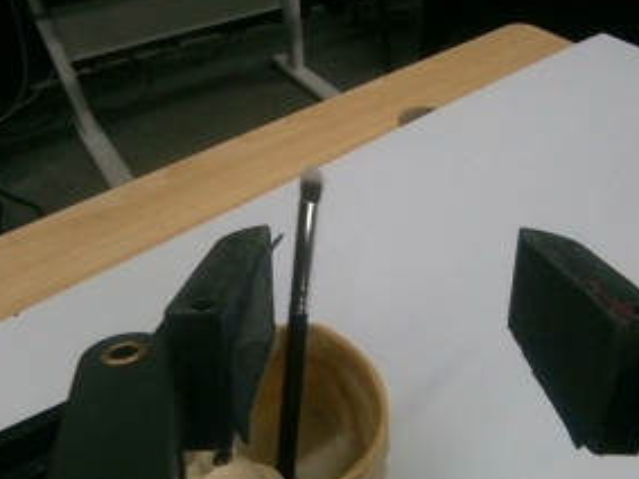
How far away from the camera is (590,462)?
220 mm

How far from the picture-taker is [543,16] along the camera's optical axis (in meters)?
0.990

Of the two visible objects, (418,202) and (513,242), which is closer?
(513,242)

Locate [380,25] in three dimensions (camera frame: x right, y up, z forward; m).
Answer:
(0.242, 0.838, 1.916)

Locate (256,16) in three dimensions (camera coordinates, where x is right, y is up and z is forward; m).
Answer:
(-0.260, 0.925, 2.056)

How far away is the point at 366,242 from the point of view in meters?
0.319

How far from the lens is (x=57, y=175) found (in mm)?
1500

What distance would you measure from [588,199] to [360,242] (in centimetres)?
16.9

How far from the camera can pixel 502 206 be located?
0.337 metres

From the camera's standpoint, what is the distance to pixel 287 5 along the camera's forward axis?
64.56 inches

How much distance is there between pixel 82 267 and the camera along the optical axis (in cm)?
34.1

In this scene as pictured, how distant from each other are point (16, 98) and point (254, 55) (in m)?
0.842

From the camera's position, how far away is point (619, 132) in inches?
15.42

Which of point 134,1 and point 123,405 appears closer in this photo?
point 123,405

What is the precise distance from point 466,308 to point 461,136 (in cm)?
17.0

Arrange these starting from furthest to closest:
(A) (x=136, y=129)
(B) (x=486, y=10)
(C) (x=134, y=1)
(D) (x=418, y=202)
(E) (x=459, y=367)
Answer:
(A) (x=136, y=129) → (C) (x=134, y=1) → (B) (x=486, y=10) → (D) (x=418, y=202) → (E) (x=459, y=367)

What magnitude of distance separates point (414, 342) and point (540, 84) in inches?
12.19

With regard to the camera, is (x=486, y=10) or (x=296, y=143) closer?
(x=296, y=143)

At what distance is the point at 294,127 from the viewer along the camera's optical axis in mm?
446

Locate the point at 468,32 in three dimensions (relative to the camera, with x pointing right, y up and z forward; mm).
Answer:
(405, 560, 1307)

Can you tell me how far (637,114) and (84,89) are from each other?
184.2 cm

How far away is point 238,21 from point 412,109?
5.917 ft

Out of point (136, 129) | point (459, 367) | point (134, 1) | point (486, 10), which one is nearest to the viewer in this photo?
point (459, 367)
